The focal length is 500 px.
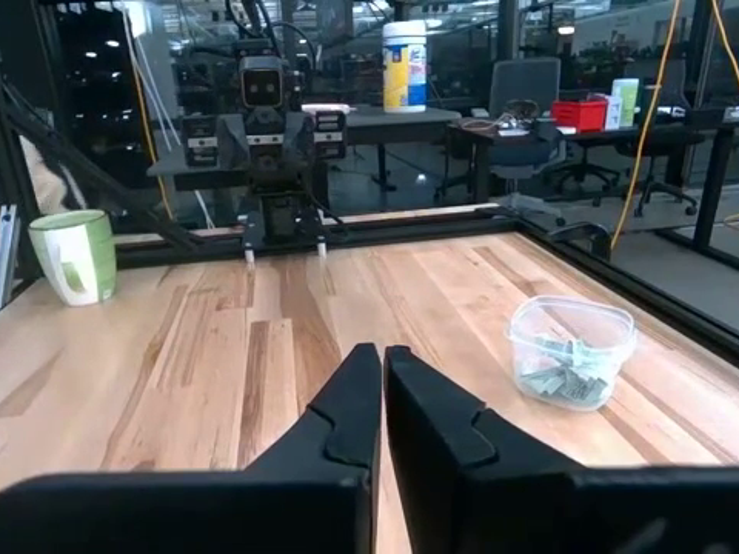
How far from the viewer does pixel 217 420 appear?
36.6cm

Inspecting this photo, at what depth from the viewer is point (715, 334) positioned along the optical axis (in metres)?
0.45

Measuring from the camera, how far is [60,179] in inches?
25.47

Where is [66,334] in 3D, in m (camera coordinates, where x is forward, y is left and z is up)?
(0.494, 0.315, -0.060)

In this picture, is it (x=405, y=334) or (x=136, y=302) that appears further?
(x=136, y=302)

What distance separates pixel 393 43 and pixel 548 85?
1.68 meters

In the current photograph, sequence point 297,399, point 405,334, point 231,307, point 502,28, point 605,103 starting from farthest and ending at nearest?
point 502,28, point 605,103, point 231,307, point 405,334, point 297,399

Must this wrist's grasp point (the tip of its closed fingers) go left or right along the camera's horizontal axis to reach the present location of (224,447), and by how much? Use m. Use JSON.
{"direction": "left", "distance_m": 0.105}

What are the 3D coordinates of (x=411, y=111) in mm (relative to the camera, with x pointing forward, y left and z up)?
(1362, -112, 448)

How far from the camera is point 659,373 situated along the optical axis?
0.42 m

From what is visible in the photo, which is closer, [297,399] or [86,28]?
[297,399]

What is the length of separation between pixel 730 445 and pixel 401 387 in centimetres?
35.6

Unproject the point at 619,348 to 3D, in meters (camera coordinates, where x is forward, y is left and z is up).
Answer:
(0.358, -0.173, -0.050)

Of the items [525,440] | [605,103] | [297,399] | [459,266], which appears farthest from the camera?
[605,103]

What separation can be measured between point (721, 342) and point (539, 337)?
0.19 metres

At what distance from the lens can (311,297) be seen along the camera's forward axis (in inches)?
22.35

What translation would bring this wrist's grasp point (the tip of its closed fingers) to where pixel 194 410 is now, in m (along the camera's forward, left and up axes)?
(0.268, 0.139, -0.085)

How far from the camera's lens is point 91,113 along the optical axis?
2.70 metres

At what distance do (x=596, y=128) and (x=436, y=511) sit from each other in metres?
2.79

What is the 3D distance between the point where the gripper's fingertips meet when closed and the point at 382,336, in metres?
0.38

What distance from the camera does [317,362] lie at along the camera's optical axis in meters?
0.44

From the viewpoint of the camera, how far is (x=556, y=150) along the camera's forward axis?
2336 mm

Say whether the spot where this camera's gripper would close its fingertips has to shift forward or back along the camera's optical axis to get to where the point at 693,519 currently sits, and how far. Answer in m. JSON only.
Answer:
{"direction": "back", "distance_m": 0.072}

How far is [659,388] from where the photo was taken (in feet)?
1.31

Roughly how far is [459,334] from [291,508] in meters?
0.46

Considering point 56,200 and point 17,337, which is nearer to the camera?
point 17,337

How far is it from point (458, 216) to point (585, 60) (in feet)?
9.63
